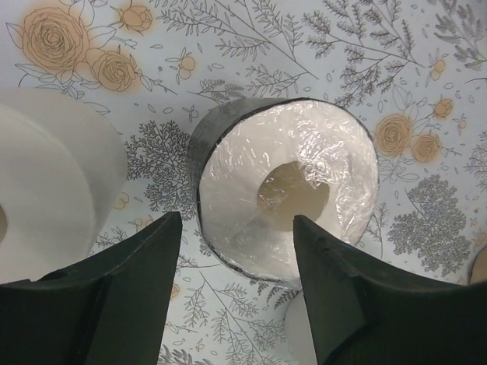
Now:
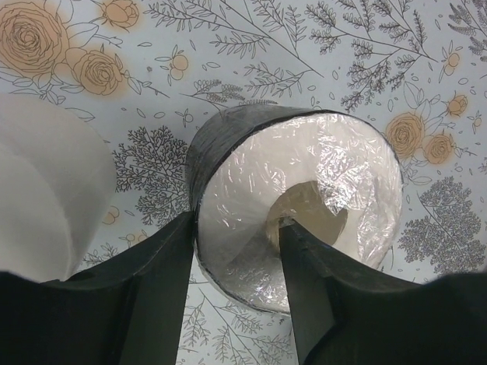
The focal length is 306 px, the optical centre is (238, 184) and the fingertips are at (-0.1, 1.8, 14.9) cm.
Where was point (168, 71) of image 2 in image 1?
[177, 71]
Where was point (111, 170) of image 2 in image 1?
[123, 160]
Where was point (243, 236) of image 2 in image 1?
[239, 213]
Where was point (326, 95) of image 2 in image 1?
[320, 95]
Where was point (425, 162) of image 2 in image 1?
[412, 160]
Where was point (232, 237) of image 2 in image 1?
[230, 214]
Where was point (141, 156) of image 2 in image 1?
[151, 147]
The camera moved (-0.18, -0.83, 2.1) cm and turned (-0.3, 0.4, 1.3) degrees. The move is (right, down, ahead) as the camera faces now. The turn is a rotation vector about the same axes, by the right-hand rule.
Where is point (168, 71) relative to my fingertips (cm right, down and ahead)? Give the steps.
Same point in image 1: (177, 71)
Lens distortion: small
Without the rotation = (177, 71) rotated by (0.3, -0.4, -1.3) degrees = (172, 70)
Disparity in x = 172 − 168 = 4 px, too small to triangulate
Depth by eye ≈ 20.2 cm
Right of the camera = (x − centre x) × depth ÷ focal length = (168 − 238) × 20.2 ÷ 306 = -4.6 cm
Down from the camera = (y − centre y) × depth ÷ focal length = (71 − 184) × 20.2 ÷ 306 = -7.5 cm
From the fingertips = (right, down, depth) − fingertips = (-4.6, -7.5, 20.2) − (-0.1, 1.8, 14.9) = (-4.5, -9.3, 5.3) cm
Would closing now pinch that exact spot? no
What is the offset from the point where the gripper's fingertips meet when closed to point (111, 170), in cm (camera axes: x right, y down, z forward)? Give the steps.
Same point in image 1: (123, 160)
Lens distortion: small
Without the rotation = (123, 160) rotated by (0.3, -0.4, -1.3) degrees = (120, 161)
Disparity in x = 120 − 111 = 9 px, too small to triangulate
Depth by eye ≈ 20.1 cm
Right of the camera = (x − centre x) × depth ÷ focal length = (111 − 238) × 20.1 ÷ 306 = -8.3 cm
Down from the camera = (y − centre y) × depth ÷ focal length = (170 − 184) × 20.1 ÷ 306 = -0.9 cm
From the fingertips = (right, down, depth) − fingertips = (-8.3, -0.9, 20.1) − (-0.1, 1.8, 14.9) = (-8.2, -2.7, 5.2) cm
Would closing now pinch that exact spot? no
